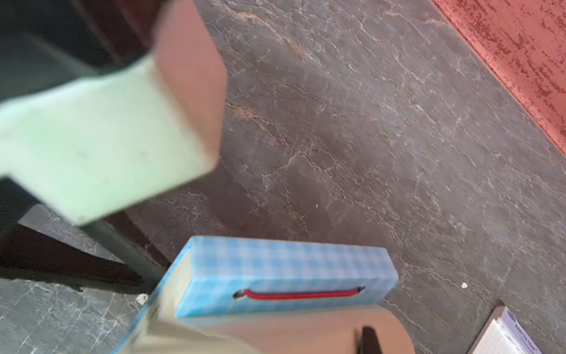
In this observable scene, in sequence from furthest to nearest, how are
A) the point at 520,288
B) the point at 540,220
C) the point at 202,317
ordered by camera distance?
1. the point at 540,220
2. the point at 520,288
3. the point at 202,317

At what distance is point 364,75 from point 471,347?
0.289m

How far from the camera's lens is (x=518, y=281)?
1.143 feet

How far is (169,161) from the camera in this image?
5.7 cm

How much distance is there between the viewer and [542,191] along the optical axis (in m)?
0.404

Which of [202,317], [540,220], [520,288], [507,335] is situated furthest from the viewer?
[540,220]

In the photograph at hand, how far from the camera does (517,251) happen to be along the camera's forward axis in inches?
14.24

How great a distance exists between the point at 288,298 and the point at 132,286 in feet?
0.219

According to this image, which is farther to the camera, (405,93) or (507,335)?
(405,93)

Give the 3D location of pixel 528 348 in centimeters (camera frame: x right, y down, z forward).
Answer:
(23.9, 15.7, 30.7)

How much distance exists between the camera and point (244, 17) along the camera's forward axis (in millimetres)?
377

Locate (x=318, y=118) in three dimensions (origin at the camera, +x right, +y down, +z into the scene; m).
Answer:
(0.040, -0.057, 0.357)

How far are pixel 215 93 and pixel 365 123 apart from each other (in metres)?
0.324

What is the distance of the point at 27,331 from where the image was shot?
0.252m

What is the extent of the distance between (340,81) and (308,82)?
3.9 cm

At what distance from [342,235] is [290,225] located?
1.95 inches

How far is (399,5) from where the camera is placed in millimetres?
455

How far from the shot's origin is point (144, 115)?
0.169ft

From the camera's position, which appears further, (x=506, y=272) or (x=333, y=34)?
(x=333, y=34)

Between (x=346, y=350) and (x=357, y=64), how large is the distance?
1.183 ft

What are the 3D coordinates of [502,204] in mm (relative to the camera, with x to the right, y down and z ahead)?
(265, 32, 379)

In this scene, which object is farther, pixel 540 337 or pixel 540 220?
pixel 540 220

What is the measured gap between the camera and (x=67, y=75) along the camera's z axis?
0.047 meters
